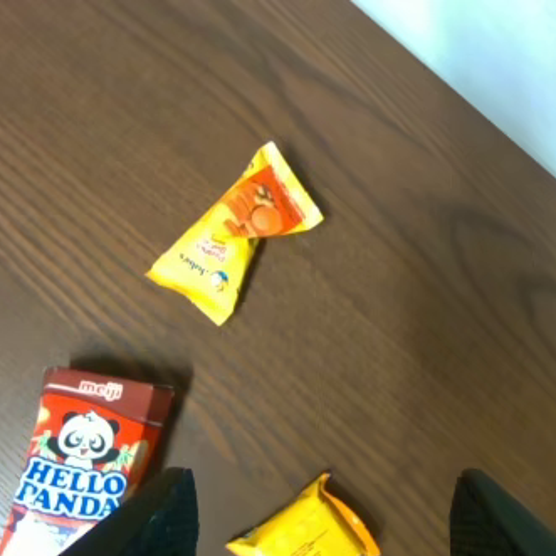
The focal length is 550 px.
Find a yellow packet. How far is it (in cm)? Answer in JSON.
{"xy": [266, 209], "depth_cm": 37.6}
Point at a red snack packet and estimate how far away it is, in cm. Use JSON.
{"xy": [101, 419], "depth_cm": 31.4}
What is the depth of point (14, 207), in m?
0.38
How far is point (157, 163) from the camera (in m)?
0.40
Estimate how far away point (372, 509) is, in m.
0.38
